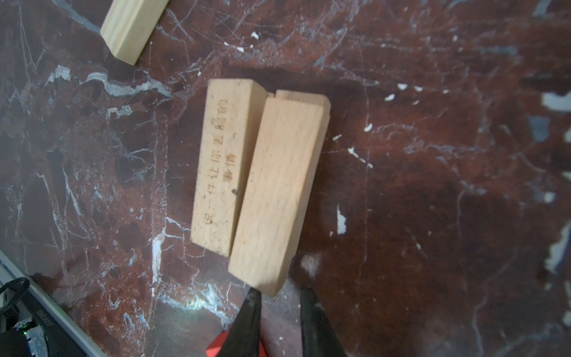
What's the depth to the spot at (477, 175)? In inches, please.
The spot at (477, 175) sits about 3.1 in away.
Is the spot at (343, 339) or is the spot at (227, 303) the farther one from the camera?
The spot at (227, 303) is the farther one.
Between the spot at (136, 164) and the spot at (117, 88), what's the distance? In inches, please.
I get 2.5 in.
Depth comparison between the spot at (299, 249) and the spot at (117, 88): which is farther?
Probably the spot at (117, 88).
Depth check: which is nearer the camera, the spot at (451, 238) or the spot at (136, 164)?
The spot at (451, 238), I think.
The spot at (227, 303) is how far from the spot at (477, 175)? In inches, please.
Somewhere around 5.7 in.
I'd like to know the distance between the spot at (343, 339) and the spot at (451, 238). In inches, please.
Roughly 2.7 in.
